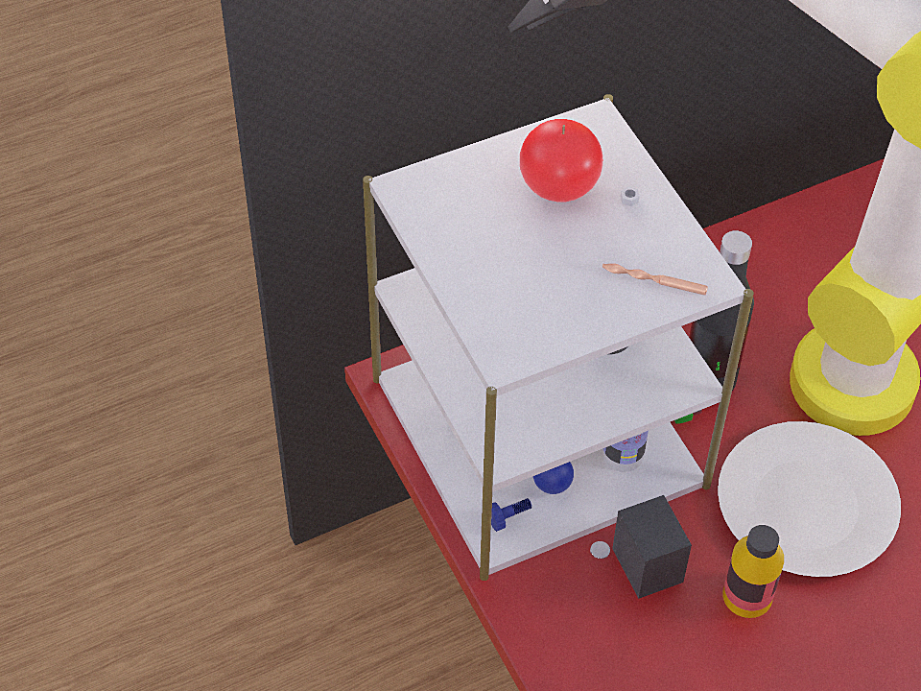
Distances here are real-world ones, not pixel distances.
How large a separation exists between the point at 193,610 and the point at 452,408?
1025 mm

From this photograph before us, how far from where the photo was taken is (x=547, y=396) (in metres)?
1.765

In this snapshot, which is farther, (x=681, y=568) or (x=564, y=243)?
(x=681, y=568)

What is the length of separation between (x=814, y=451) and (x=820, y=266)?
265 mm

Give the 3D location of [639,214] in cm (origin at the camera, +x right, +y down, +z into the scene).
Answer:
(16.8, -12.3, 169.8)

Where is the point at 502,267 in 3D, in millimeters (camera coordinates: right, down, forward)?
(38, -72, 1658)

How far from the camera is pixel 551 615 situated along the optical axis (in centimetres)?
181.2

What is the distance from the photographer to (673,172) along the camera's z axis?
7.997 ft

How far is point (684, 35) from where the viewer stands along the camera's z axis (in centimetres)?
222.7

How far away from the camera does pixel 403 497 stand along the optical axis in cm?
275.6

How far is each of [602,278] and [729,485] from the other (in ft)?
1.148

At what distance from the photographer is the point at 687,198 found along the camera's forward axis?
2500 millimetres

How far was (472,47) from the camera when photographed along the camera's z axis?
2.065 m

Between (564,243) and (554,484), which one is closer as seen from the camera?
(564,243)

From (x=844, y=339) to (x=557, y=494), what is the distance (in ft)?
1.102

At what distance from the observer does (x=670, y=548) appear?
1.772m

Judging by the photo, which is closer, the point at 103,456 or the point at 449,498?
the point at 449,498
